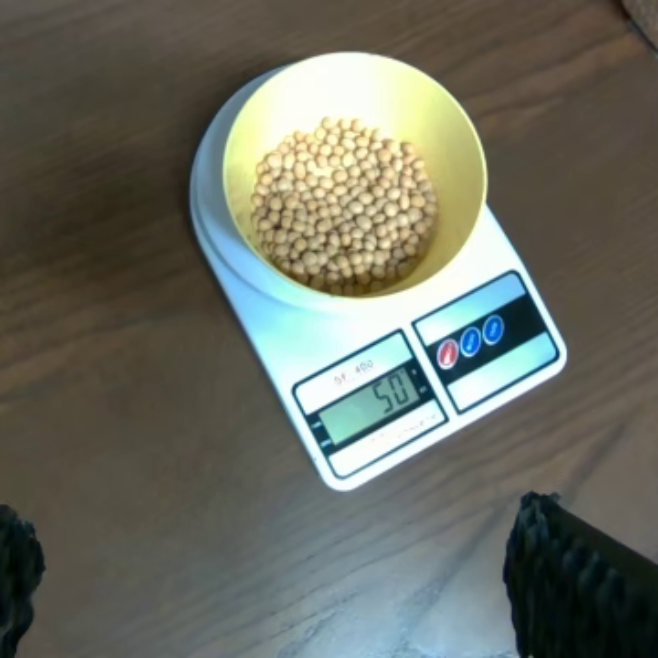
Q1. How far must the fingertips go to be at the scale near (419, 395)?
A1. About 23.1 centimeters straight-line.

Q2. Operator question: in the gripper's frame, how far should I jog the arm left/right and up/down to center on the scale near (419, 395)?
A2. Move the gripper 7.6 centimeters right and 9.7 centimeters down.

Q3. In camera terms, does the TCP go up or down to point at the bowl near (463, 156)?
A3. It's up.

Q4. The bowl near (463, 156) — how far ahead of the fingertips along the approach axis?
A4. The bowl near (463, 156): 21.7 centimeters.

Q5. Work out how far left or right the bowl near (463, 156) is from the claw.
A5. 8.9 centimeters right, more or less.

